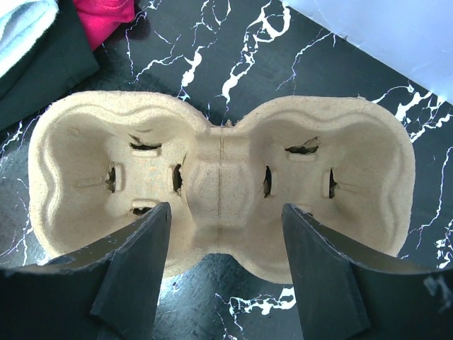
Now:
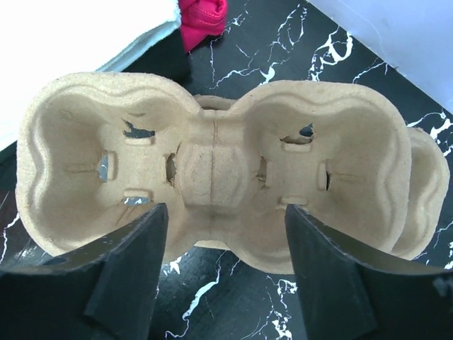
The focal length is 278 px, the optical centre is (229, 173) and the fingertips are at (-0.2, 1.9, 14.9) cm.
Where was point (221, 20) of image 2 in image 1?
[123, 1]
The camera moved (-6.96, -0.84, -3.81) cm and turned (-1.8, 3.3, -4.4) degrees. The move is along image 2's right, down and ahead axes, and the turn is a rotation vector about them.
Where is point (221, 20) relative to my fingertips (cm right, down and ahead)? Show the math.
Match in image 1: (123, 1)
Lens distortion: small
With the camera's turn undone = (123, 1) rotated by (1.8, -3.3, 4.4) degrees = (116, -24)
Disparity in x = 116 - 221 = -105 px
Pixels from centre = 116 - 229 = -113 px
Depth = (focal length · move right - pixels from centre · move ahead) / disparity = (278 · (-6.96) - (-113) · (-3.81)) / (-105) = (-1934.88 - 430.53) / (-105) = -2365.41 / (-105) = 22.5 cm
Right of the camera = (x - centre x) · depth / focal length = (221 - 229) · 22.5 / 278 = -0.6 cm
Down from the camera = (y - centre y) · depth / focal length = (20 - 173) · 22.5 / 278 = -12.4 cm
Offset = (right, down, depth) - fingertips = (-0.6, -12.4, 22.5) - (-0.2, 1.9, 14.9) = (-0.4, -14.3, 7.6) cm
Between the fingers? no
